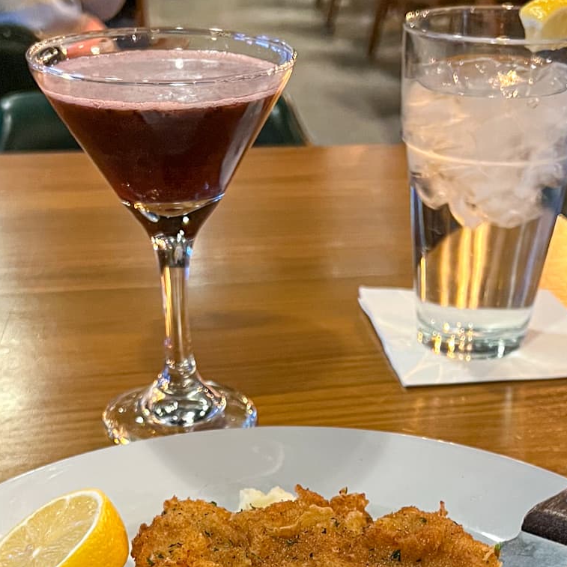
- the martini glass at (165,173) / the spot at (198,487) distance: 11.9 centimeters
- d(the spot at (71,181), the water glass at (488,166)): 30.0 centimeters
- depth of the white paper napkin: 62.4 centimeters
- the spot at (71,181) distance from viewpoint: 79.8 centimeters
